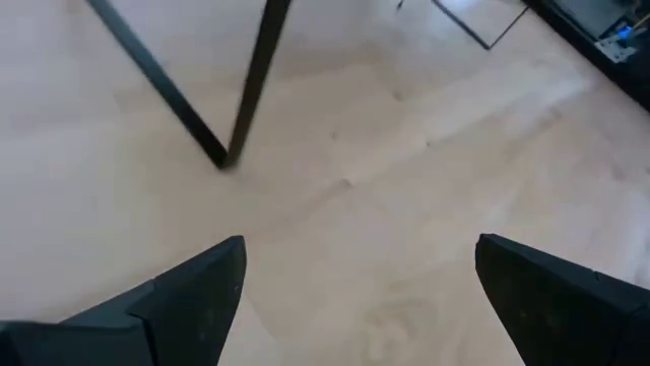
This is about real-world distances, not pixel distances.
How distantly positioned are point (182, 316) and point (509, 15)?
2.051ft

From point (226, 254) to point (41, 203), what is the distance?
0.356ft

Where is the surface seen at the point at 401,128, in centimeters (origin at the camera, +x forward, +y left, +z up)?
(26.4, -5.9, 4.6)

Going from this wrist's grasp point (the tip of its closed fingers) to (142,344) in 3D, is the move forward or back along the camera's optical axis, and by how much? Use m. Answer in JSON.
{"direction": "back", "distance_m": 0.053}

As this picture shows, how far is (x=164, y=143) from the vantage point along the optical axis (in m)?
0.177

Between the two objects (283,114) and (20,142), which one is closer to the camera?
(20,142)

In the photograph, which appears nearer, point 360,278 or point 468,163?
point 360,278

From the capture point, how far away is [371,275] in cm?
18.3

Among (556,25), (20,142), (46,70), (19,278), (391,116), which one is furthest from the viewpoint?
(556,25)

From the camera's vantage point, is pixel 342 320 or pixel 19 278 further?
pixel 342 320

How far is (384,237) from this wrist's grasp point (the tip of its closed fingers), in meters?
0.095

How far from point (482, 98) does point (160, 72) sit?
0.991ft

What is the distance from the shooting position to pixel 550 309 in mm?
75

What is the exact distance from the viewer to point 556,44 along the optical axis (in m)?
0.527

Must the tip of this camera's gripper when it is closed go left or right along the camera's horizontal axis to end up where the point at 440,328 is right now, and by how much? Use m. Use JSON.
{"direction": "right", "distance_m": 0.053}

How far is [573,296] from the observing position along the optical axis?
0.225 ft

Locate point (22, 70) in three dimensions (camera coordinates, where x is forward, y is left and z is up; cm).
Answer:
(16.9, 15.8, 6.0)

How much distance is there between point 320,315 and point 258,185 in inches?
3.04

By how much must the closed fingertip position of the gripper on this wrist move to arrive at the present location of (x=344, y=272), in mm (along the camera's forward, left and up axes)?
(68, 1, -28)

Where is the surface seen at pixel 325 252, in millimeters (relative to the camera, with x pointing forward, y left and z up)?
(180, 1, -36)

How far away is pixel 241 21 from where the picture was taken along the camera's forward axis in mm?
260

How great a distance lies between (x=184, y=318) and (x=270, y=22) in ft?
0.319

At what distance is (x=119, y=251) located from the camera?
0.142 meters

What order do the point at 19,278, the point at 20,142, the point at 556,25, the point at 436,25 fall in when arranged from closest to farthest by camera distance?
the point at 19,278 → the point at 20,142 → the point at 436,25 → the point at 556,25

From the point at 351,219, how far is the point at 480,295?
0.095 m

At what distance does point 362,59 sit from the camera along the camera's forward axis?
29.4cm

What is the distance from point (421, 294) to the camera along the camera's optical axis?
18.9cm
